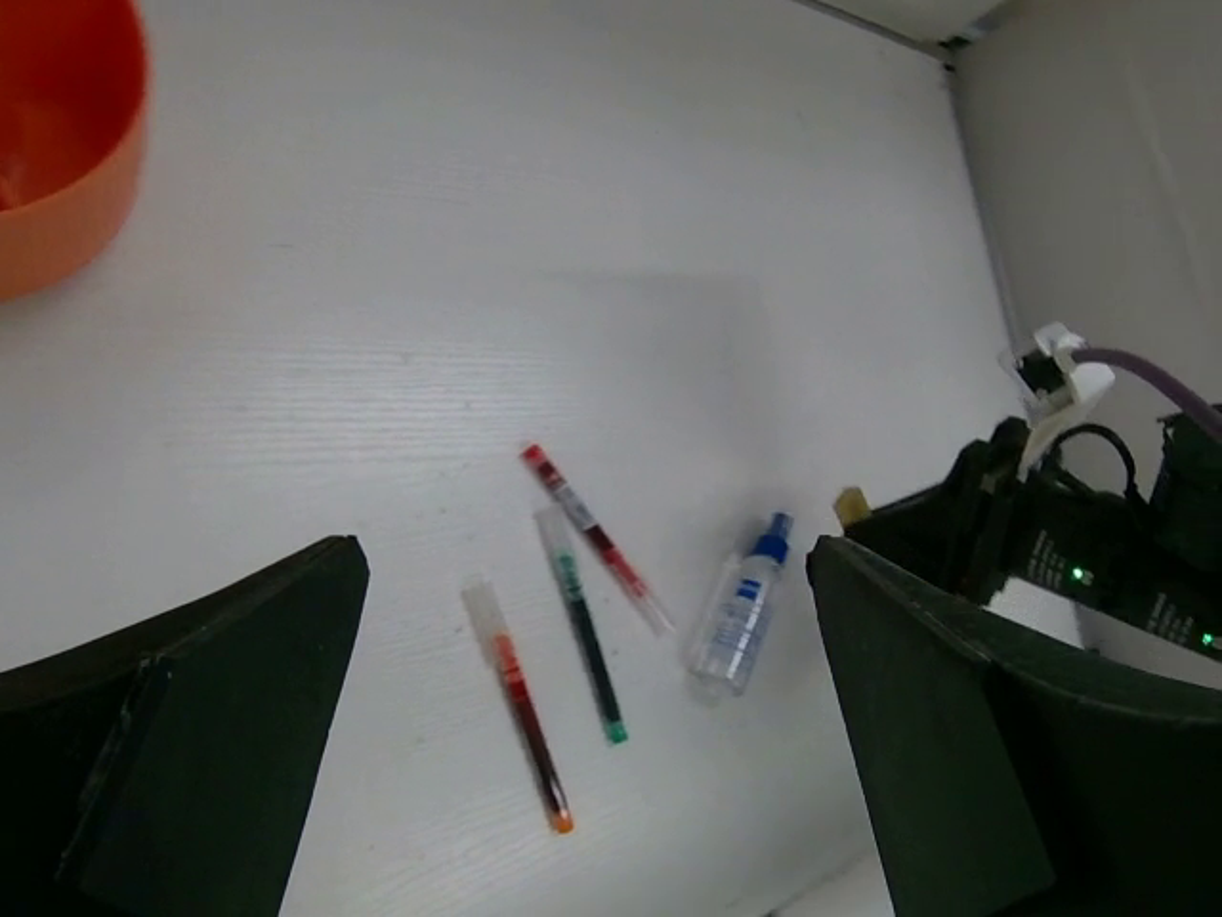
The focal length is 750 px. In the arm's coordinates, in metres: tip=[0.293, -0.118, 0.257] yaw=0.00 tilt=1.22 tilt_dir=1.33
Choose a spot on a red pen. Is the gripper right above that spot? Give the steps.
Red pen: pixel (638, 591)
Spot straight below the gripper: (319, 619)
Offset right in the picture ~ 0.182 m
Offset up in the picture ~ 0.023 m
Picture right, in the arm's axes = (cos(yaw), sin(yaw)) = (cos(0.00), sin(0.00)) = (1.000, 0.000)
Picture up, in the arm's axes = (-sin(yaw), cos(yaw)) = (0.000, 1.000)
Move = offset right * picture right + offset up * picture up = 0.182 * (1.000, 0.000) + 0.023 * (0.000, 1.000) = (0.182, 0.023) m
Goal = tip + move = (0.293, -0.118) + (0.182, 0.023) = (0.475, -0.095) m
Length of the move = sqrt(0.182**2 + 0.023**2) = 0.183 m
Lined up (within 0.02 m)? 0.183 >= 0.02, so no
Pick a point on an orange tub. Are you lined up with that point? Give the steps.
Orange tub: pixel (73, 58)
Spot straight below the gripper: (319, 619)
Offset right in the picture ~ -0.125 m
Offset up in the picture ~ 0.208 m
Picture right, in the arm's axes = (cos(yaw), sin(yaw)) = (cos(0.00), sin(0.00)) = (1.000, 0.000)
Picture up, in the arm's axes = (-sin(yaw), cos(yaw)) = (0.000, 1.000)
Move = offset right * picture right + offset up * picture up = -0.125 * (1.000, 0.000) + 0.208 * (0.000, 1.000) = (-0.125, 0.208) m
Goal = tip + move = (0.293, -0.118) + (-0.125, 0.208) = (0.168, 0.090) m
Length of the move = sqrt((-0.125)**2 + 0.208**2) = 0.243 m
Lined up (within 0.02 m)? 0.243 >= 0.02, so no
